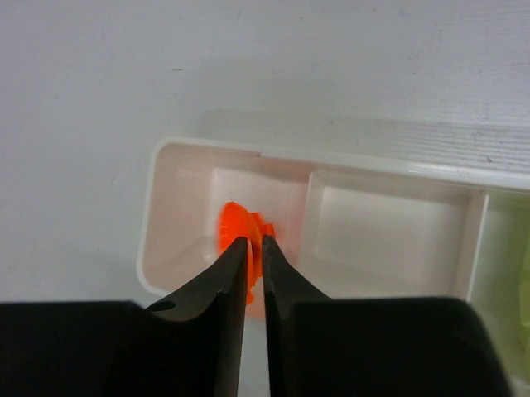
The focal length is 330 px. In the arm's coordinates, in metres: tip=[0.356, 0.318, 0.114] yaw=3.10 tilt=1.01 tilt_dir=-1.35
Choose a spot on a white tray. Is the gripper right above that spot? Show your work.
White tray: pixel (370, 227)
Where the gripper would land: (304, 237)
Offset right in the image ~ 0.043 m
Offset up in the image ~ 0.006 m
Image right, in the arm's axes = (cos(yaw), sin(yaw)) = (cos(3.10), sin(3.10)) = (-0.999, 0.042)
Image up, in the arm's axes = (-sin(yaw), cos(yaw)) = (-0.042, -0.999)
Move = offset right * image right + offset up * image up = 0.043 * (-0.999, 0.042) + 0.006 * (-0.042, -0.999) = (-0.043, -0.004) m
Goal = tip + move = (0.356, 0.318) + (-0.043, -0.004) = (0.313, 0.314) m
Length of the move = sqrt((-0.043)**2 + (-0.004)**2) = 0.043 m
Lined up (within 0.02 m)? 0.043 >= 0.02, so no
